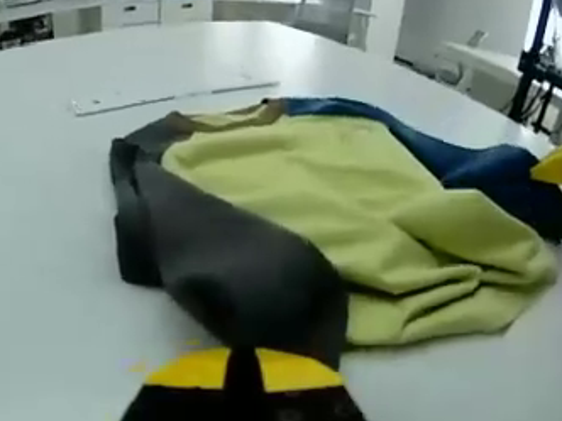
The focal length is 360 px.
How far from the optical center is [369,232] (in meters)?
0.227

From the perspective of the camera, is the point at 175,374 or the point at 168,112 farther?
the point at 168,112

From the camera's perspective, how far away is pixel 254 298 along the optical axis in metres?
0.146

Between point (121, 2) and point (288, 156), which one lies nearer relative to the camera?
point (288, 156)

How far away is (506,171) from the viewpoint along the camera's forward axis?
0.280 meters

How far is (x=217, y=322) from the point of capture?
0.145 m

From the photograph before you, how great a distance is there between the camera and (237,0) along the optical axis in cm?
234.5

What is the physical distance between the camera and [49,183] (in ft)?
0.834

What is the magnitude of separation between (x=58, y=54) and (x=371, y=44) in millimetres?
3819

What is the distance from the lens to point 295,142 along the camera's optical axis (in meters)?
0.345

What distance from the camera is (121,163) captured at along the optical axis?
26.5 cm

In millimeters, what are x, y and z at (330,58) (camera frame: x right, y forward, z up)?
(114, 720, 326)

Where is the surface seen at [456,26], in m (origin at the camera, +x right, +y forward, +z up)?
(2.265, 3.687, 2.267)

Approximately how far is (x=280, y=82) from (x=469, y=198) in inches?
15.09

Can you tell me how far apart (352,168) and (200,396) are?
0.258 m

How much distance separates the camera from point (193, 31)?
825 mm

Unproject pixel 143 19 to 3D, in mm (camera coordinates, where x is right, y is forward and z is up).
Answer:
(-851, 1934, 1229)

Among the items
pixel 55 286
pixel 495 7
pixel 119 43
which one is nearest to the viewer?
pixel 55 286

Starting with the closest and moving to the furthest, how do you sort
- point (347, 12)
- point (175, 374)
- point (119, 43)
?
point (175, 374) < point (119, 43) < point (347, 12)

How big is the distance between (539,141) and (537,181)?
400 millimetres

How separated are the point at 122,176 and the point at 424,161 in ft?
0.937

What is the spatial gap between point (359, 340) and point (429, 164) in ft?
0.749

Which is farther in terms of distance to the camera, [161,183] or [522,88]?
[522,88]
